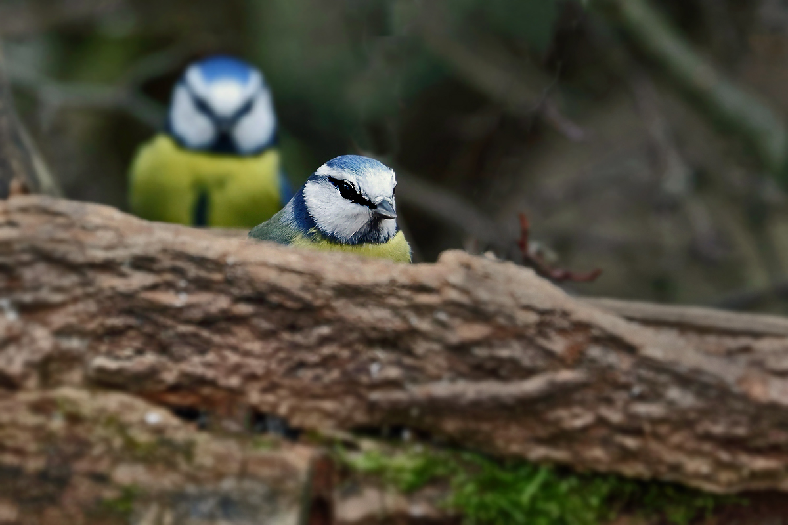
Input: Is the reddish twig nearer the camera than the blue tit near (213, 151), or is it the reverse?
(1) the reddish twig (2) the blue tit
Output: (1) the reddish twig
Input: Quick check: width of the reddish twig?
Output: 3 millimetres.
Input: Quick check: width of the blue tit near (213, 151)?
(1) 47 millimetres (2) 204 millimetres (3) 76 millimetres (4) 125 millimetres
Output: (1) 47 millimetres
